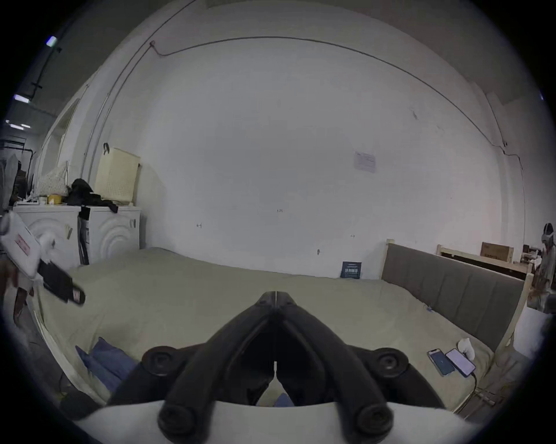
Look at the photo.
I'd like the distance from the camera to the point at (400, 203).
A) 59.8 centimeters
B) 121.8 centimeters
B
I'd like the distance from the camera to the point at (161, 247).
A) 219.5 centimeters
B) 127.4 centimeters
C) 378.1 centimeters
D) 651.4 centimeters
B
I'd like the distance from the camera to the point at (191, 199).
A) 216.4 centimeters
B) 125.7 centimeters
B
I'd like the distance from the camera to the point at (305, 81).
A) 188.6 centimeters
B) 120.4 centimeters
B
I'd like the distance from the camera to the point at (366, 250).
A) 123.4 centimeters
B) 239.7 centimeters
A
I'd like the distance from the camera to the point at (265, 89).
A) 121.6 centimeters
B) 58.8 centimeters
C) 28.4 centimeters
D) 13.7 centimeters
A
